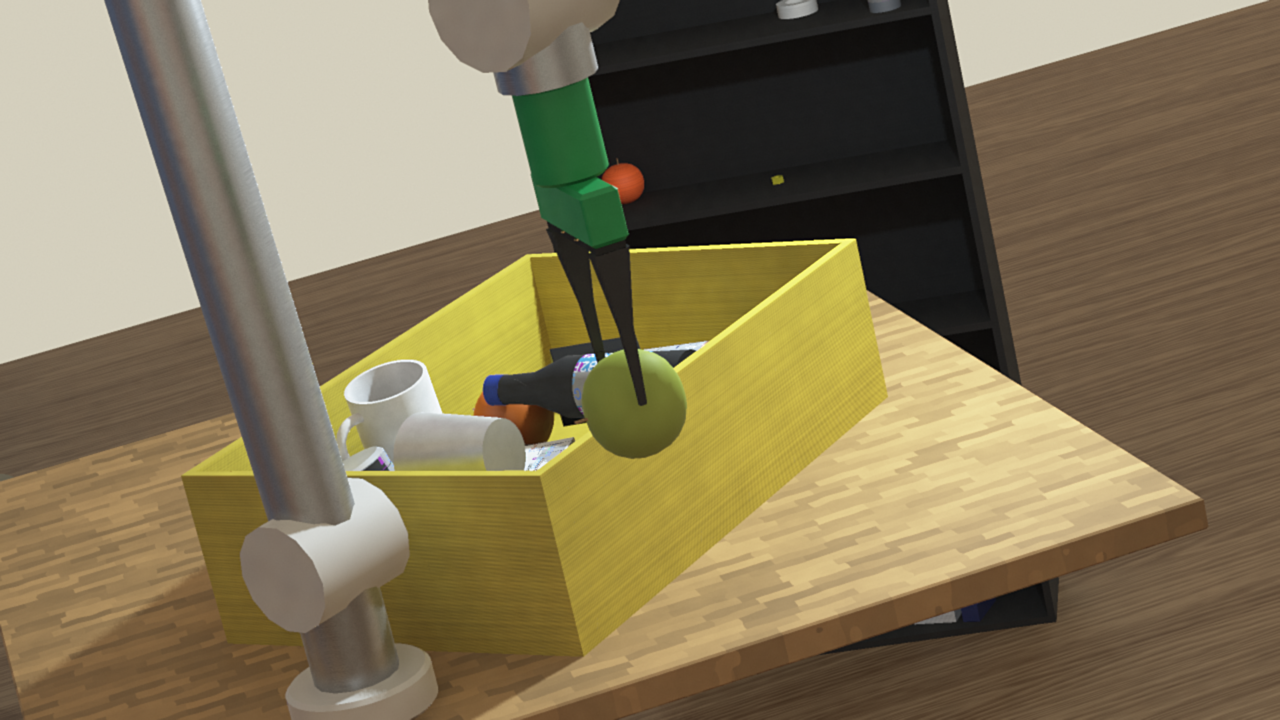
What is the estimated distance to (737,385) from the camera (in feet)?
9.58

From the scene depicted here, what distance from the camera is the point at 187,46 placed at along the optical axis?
249.7 cm

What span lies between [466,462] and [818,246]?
20.68 inches

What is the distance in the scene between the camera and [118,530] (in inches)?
129.86

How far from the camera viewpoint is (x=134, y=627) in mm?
3008

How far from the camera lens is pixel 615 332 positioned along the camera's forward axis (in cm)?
329.9

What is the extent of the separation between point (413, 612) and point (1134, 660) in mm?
1976

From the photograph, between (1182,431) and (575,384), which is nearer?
(575,384)

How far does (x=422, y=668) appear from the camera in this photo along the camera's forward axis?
265.8cm

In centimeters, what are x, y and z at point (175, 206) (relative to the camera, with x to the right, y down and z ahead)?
(-37.7, -12.5, 253.8)

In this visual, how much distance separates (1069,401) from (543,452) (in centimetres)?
281.4

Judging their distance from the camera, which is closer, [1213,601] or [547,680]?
[547,680]

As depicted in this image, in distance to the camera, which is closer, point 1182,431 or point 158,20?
point 158,20

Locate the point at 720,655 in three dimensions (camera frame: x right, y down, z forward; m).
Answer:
(0.068, 0.249, 2.638)

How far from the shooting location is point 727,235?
475.0 cm

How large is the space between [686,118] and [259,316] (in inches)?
86.76

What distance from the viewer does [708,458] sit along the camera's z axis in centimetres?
287.3

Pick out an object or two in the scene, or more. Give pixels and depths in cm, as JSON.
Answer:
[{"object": "cup", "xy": [458, 444], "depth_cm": 278.4}]
